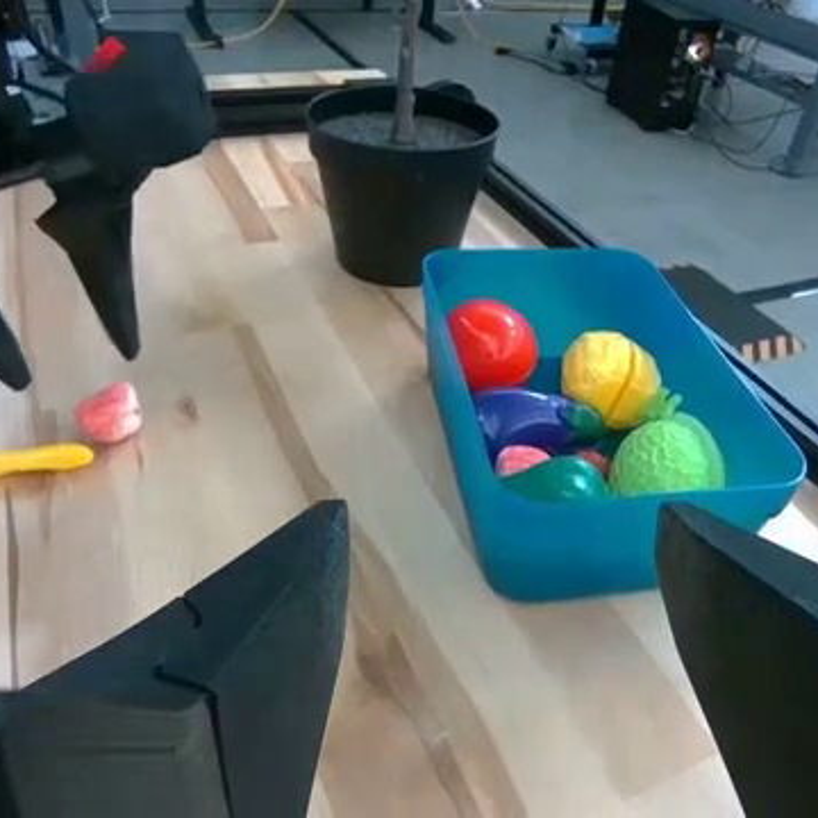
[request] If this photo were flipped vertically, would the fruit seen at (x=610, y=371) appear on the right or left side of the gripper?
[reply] Right.
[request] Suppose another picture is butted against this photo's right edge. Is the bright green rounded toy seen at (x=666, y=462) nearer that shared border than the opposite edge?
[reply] Yes.
